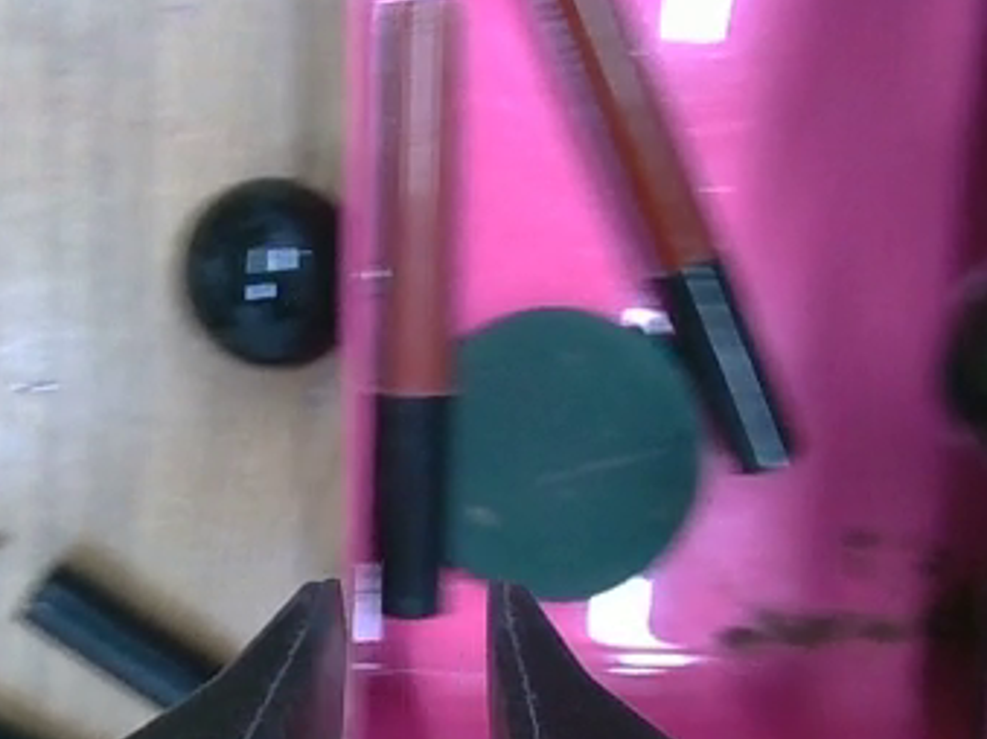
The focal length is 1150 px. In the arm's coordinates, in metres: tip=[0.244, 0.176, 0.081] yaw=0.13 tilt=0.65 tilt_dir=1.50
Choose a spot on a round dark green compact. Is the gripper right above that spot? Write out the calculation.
Round dark green compact: pixel (577, 443)
Where the gripper would land: (384, 516)
Error right in the image ≈ 0.035 m
Error up in the image ≈ 0.010 m
Image right, in the arm's axes = (cos(yaw), sin(yaw)) = (cos(0.13), sin(0.13)) = (0.992, 0.130)
Image up, in the arm's axes = (-sin(yaw), cos(yaw)) = (-0.130, 0.992)
Move = error right × image right + error up × image up = 0.035 × (0.992, 0.130) + 0.010 × (-0.130, 0.992) = (0.033, 0.014) m
Goal = tip + move = (0.244, 0.176) + (0.033, 0.014) = (0.277, 0.190) m
Length of the move = √(0.033² + 0.014²) = 0.036 m
Lined up (within 0.02 m)? 0.036 ≥ 0.02, so no
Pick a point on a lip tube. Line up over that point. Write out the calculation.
Lip tube: pixel (598, 50)
Where the gripper would land: (384, 516)
Error right in the image ≈ 0.037 m
Error up in the image ≈ 0.074 m
Image right, in the arm's axes = (cos(yaw), sin(yaw)) = (cos(0.13), sin(0.13)) = (0.992, 0.130)
Image up, in the arm's axes = (-sin(yaw), cos(yaw)) = (-0.130, 0.992)
Move = error right × image right + error up × image up = 0.037 × (0.992, 0.130) + 0.074 × (-0.130, 0.992) = (0.027, 0.078) m
Goal = tip + move = (0.244, 0.176) + (0.027, 0.078) = (0.271, 0.254) m
Length of the move = √(0.027² + 0.078²) = 0.083 m
Lined up before the move (within 0.02 m)? 0.083 ≥ 0.02, so no
